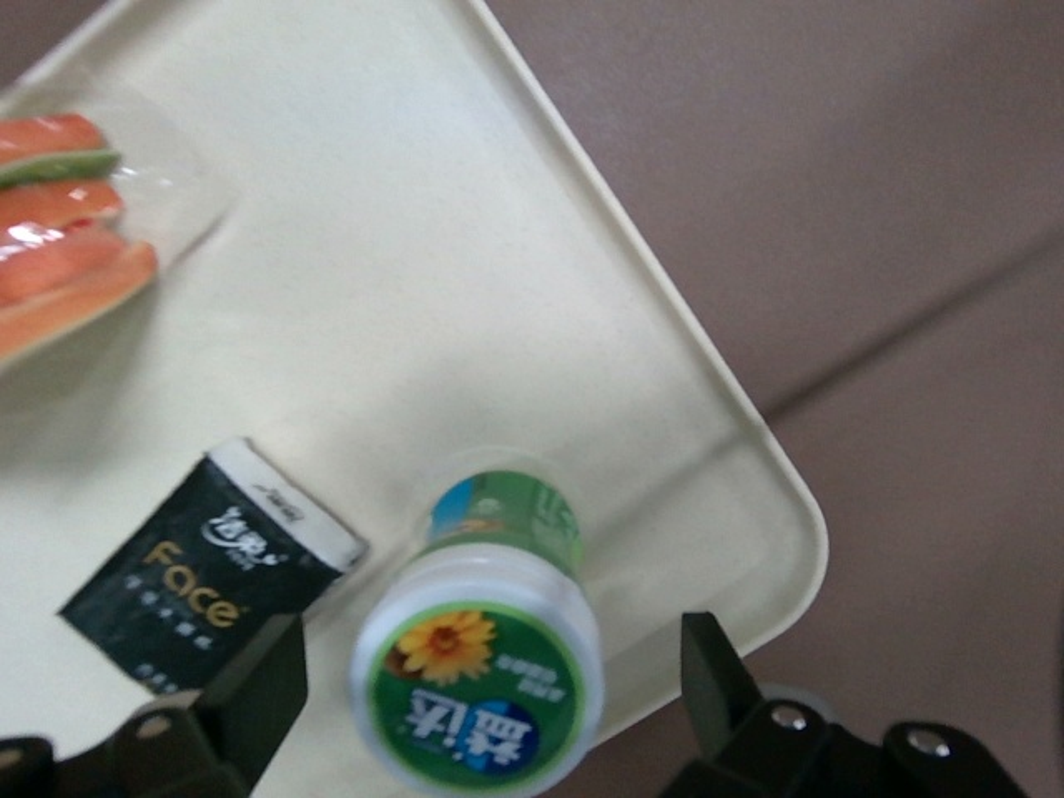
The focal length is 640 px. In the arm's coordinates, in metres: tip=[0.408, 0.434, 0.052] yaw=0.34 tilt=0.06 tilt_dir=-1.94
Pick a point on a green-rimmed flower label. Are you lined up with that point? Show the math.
Green-rimmed flower label: pixel (474, 689)
Where the gripper would land: (499, 620)
Gap right in the picture ~ -0.003 m
Gap up in the picture ~ -0.001 m
Picture right, in the arm's axes = (cos(yaw), sin(yaw)) = (cos(0.34), sin(0.34)) = (0.943, 0.333)
Picture up, in the arm's axes = (-sin(yaw), cos(yaw)) = (-0.333, 0.943)
Move = gap right * picture right + gap up * picture up = -0.003 * (0.943, 0.333) + (-0.001) * (-0.333, 0.943) = (-0.002, -0.002) m
New position = tip + move = (0.408, 0.434) + (-0.002, -0.002) = (0.406, 0.432) m
Distance to move = sqrt((-0.002)**2 + (-0.002)**2) = 0.003 m
Lined up (within 0.02 m)? 0.003 < 0.02, so yes
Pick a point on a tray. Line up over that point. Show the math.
Tray: pixel (423, 290)
Where the gripper would land: (499, 620)
Gap right in the picture ~ -0.027 m
Gap up in the picture ~ 0.080 m
Picture right, in the arm's axes = (cos(yaw), sin(yaw)) = (cos(0.34), sin(0.34)) = (0.943, 0.333)
Picture up, in the arm's axes = (-sin(yaw), cos(yaw)) = (-0.333, 0.943)
Move = gap right * picture right + gap up * picture up = -0.027 * (0.943, 0.333) + 0.080 * (-0.333, 0.943) = (-0.052, 0.066) m
New position = tip + move = (0.408, 0.434) + (-0.052, 0.066) = (0.356, 0.500) m
Distance to move = sqrt((-0.052)**2 + 0.066**2) = 0.084 m
Already lined up (within 0.02 m)? 0.084 >= 0.02, so no
